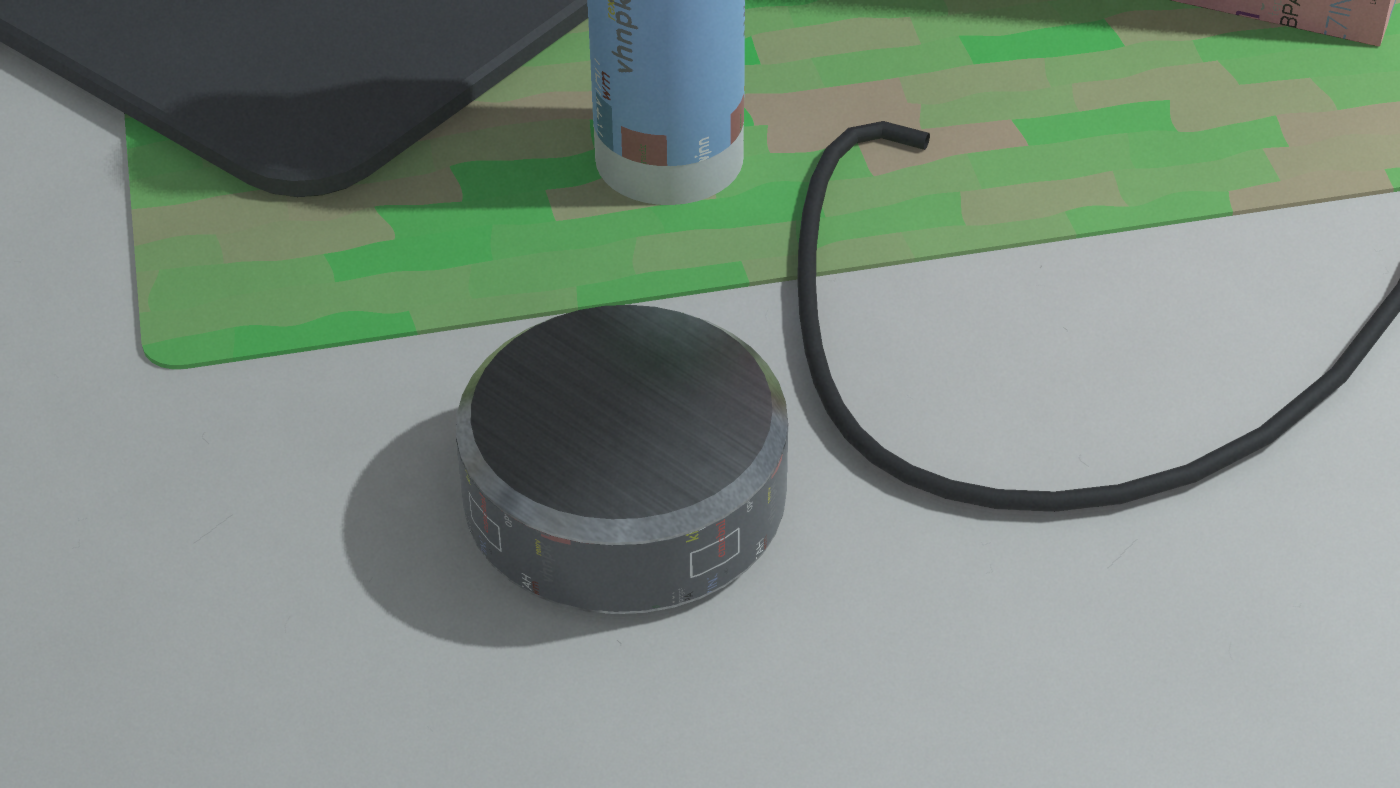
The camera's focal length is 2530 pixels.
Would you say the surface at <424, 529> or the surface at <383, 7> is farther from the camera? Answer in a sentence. Comparing the surface at <383, 7> and the surface at <424, 529>, the more distant object is the surface at <383, 7>.
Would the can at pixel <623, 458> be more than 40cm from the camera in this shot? Yes.
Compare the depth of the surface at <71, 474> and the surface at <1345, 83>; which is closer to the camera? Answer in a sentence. Of the surface at <71, 474> and the surface at <1345, 83>, the lower depth value goes to the surface at <71, 474>.
